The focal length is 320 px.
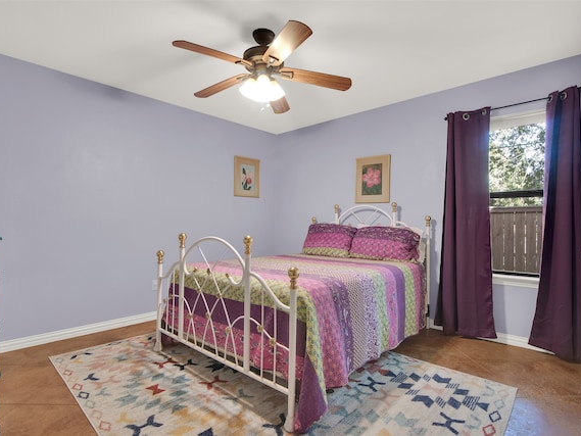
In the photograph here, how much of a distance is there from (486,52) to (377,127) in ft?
4.45

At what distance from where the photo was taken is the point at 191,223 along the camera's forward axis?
3878 millimetres

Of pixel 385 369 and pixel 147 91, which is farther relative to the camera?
pixel 147 91

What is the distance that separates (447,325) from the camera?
9.86 ft

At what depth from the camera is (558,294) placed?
2.44 metres

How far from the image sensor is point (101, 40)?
2442 millimetres

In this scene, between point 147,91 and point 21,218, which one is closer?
point 21,218

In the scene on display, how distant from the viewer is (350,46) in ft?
7.97

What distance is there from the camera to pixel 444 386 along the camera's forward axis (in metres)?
2.06

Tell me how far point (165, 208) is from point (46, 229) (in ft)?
3.58

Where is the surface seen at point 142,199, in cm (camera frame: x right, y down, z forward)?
(-158, -20, 350)

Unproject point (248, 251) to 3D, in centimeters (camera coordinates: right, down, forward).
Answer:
(-24, 20, 188)

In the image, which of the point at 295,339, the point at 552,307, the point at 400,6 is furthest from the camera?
the point at 552,307

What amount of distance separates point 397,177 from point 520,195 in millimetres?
1145

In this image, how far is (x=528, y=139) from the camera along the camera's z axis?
2.89 m

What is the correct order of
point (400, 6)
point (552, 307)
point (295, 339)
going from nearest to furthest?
point (295, 339), point (400, 6), point (552, 307)

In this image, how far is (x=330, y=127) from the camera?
13.8 ft

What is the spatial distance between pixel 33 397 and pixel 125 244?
1627 mm

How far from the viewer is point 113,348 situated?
271 centimetres

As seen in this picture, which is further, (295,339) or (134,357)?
(134,357)

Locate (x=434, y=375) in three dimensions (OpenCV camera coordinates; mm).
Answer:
(1005, 1095, 2221)

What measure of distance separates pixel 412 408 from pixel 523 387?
84 centimetres

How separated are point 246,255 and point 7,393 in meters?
1.70
